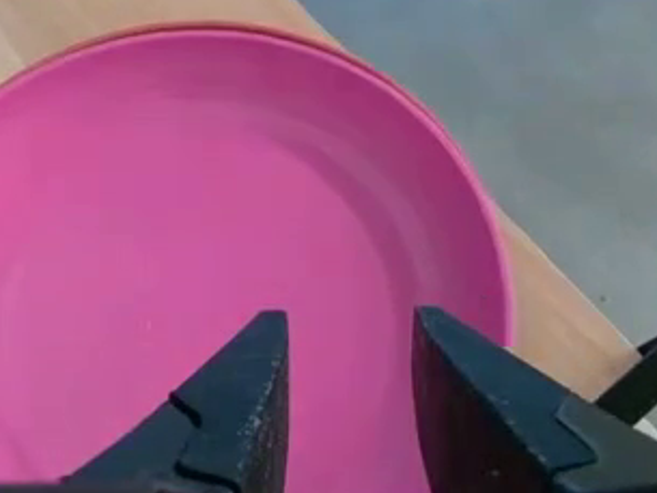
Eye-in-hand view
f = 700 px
The z-distance from the camera to the surface at 535,468 is 6.6 cm.
The z-distance from the camera to the surface at 244,54 is 24.6 cm.
The z-distance from the camera to the surface at 593,67 is 151.9 cm.
The z-distance from the camera to the surface at 201,181 is 24.0 cm.
The z-distance from the camera to the surface at 522,250 is 25.4 cm.
The z-distance from the camera to the surface at 449,360 is 8.7 cm.
